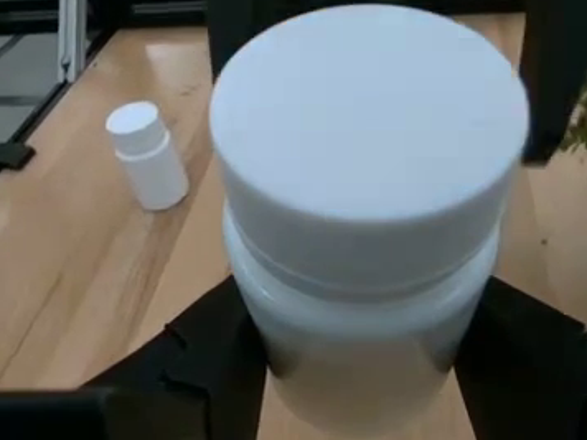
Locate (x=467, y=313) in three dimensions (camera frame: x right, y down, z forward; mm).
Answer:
(24, 13, 73)

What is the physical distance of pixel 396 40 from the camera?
65mm

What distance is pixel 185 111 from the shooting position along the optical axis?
1.565 ft

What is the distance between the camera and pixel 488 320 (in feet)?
0.27

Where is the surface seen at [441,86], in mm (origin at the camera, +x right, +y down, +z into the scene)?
(17, -15, 60)

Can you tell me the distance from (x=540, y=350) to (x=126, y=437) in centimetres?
5.2

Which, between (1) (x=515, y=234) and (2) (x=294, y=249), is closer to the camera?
(2) (x=294, y=249)

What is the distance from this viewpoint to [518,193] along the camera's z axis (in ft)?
1.15

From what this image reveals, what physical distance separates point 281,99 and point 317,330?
2.9 centimetres

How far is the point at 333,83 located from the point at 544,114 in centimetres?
3.5

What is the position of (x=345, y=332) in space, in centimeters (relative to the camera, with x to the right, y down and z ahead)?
(0.6, 1.4, 6.8)

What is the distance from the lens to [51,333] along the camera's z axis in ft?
1.08

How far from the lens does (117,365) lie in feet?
0.22

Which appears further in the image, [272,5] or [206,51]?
[206,51]

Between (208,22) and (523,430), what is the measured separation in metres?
0.08

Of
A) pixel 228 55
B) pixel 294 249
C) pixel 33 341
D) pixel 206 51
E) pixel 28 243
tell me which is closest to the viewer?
pixel 294 249

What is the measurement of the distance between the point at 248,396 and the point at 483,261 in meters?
0.04

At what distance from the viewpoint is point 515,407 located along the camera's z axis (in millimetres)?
76

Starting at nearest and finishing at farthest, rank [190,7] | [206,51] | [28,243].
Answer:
1. [28,243]
2. [206,51]
3. [190,7]

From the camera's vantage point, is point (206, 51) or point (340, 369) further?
point (206, 51)

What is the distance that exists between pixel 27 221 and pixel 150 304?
141 mm

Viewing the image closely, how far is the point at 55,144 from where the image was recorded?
0.47 m

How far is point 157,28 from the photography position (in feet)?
1.98
